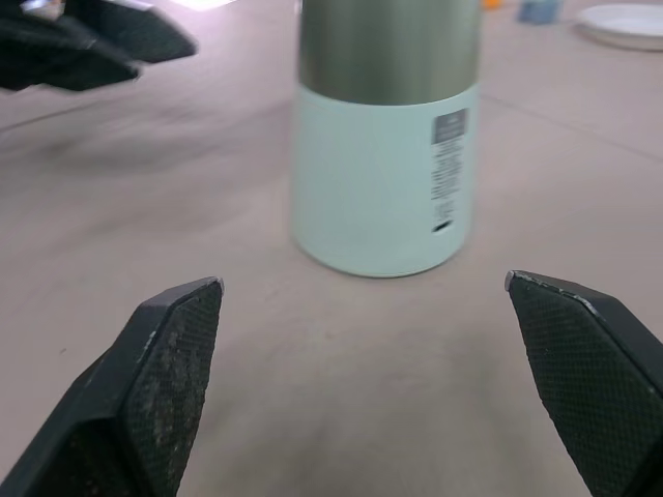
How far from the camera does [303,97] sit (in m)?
0.138

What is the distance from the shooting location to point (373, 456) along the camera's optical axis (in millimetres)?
109

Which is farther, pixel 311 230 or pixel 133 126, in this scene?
pixel 133 126

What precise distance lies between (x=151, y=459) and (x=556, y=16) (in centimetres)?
51.6

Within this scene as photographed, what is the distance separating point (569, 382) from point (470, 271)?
81mm

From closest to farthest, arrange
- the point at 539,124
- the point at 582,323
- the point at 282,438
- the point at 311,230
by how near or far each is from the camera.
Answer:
the point at 582,323, the point at 282,438, the point at 311,230, the point at 539,124

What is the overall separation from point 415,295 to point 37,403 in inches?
4.94

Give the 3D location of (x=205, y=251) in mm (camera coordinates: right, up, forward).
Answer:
(-52, 1, 169)

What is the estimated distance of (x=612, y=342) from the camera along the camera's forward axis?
6.4 cm

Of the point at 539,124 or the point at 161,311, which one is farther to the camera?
the point at 539,124

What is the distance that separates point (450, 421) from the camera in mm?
113

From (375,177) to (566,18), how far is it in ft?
1.348

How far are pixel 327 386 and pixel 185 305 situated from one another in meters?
0.062

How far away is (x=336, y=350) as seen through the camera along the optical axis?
0.437 feet

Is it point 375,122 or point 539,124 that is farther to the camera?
point 539,124

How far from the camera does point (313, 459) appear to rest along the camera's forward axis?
0.108m

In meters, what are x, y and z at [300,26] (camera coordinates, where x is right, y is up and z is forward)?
(-0.010, 0.073, 0.130)

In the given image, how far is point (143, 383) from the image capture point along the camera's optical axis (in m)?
0.060

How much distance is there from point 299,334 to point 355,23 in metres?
0.098

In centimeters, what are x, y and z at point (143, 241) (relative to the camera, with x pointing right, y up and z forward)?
(-8.1, 0.5, 17.4)

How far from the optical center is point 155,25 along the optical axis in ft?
0.695

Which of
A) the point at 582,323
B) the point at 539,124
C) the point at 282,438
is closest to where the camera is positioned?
the point at 582,323

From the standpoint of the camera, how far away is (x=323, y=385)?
0.124 metres
